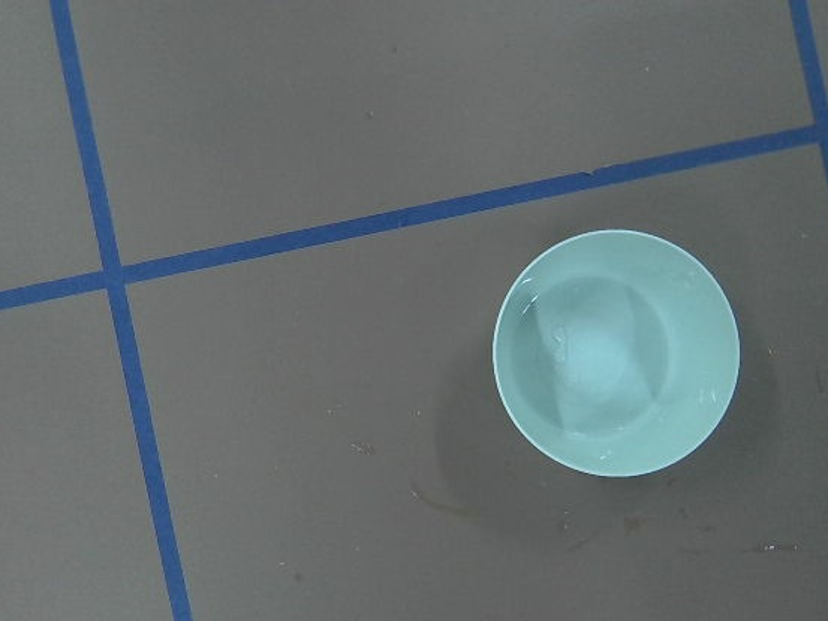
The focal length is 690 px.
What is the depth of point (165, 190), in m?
0.385
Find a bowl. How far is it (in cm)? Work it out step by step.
Location: (616, 352)
Endpoints: (616, 229), (616, 476)
Apparent span = 476 − 229 = 247 px
Real span ≈ 12.4 cm
Distance = focal length × real span ÷ apparent span = 690 × 12.4 ÷ 247 = 34.6 cm
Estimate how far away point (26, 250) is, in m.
0.385
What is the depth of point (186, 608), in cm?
38.5
